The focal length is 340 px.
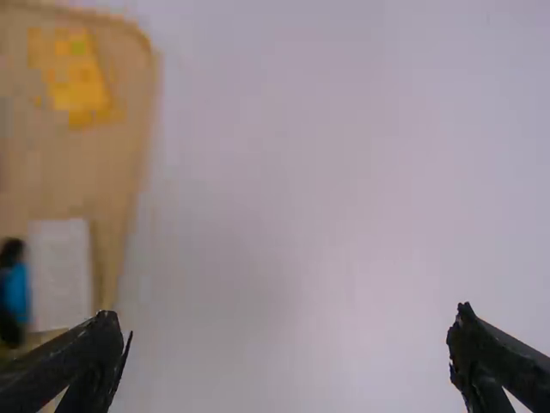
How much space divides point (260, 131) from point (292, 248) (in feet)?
0.291

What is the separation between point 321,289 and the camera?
240 millimetres

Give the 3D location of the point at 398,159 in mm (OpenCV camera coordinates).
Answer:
(90, -39, 260)

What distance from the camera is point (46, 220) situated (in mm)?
217

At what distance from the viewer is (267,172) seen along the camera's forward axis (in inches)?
9.64

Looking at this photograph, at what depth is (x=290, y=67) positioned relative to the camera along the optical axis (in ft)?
0.846

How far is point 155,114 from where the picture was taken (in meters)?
0.236

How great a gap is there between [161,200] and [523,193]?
0.932 ft

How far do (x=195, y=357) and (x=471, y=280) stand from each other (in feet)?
0.691

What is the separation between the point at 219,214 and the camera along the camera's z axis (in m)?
0.236

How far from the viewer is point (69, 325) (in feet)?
0.657

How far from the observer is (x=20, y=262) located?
0.199 metres

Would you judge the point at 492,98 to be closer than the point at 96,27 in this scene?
No

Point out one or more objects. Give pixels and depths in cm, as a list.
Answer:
- tan tray (130, 164): 22.9 cm

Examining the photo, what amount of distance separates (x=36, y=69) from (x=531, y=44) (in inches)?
15.59

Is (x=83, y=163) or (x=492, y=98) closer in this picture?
(x=83, y=163)

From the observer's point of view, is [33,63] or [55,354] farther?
[33,63]

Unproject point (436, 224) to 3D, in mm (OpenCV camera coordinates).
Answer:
(119, 11, 258)
